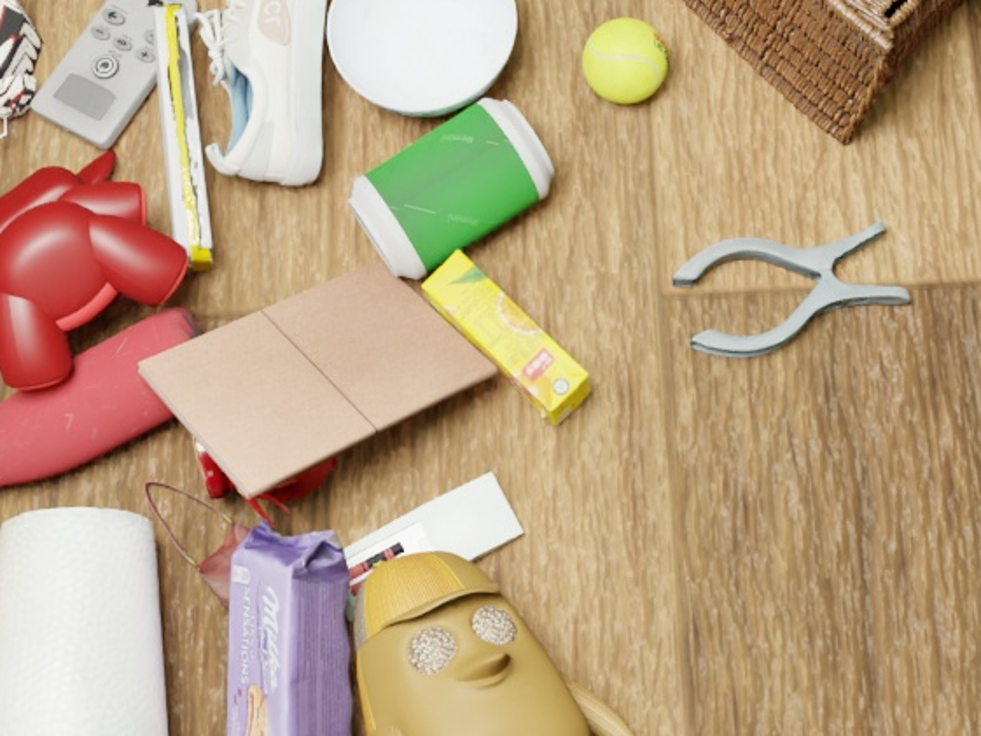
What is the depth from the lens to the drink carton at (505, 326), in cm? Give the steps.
Edge pixels: (437, 267), (578, 406)
Real span parallel to the image plane ≈ 14.4 cm
Span in the image = √((578 - 437)² + (406 - 267)²) = 198 px
Focal length ≈ 1600 px
Distance from the camera = focal length × real span / span in the image = 1600 × 14.4 / 198 = 116.4 cm
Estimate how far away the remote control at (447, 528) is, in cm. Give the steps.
Edge pixels: (347, 603), (518, 517)
Real span parallel to the image plane ≈ 13.6 cm
Span in the image = √((518 - 347)² + (603 - 517)²) = 191 px
Distance from the camera = focal length × real span / span in the image = 1600 × 13.6 / 191 = 113.9 cm
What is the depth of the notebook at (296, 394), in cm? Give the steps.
Edge pixels: (190, 433), (437, 310)
Real span parallel to the image plane ≈ 19.4 cm
Span in the image = √((437 - 190)² + (433 - 310)²) = 276 px
Distance from the camera = focal length × real span / span in the image = 1600 × 19.4 / 276 = 112.5 cm
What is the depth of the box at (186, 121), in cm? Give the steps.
Edge pixels: (169, 3), (195, 270)
Real span parallel to the image plane ≈ 20.7 cm
Span in the image = √((195 - 169)² + (270 - 3)²) = 268 px
Distance from the camera = focal length × real span / span in the image = 1600 × 20.7 / 268 = 123.6 cm
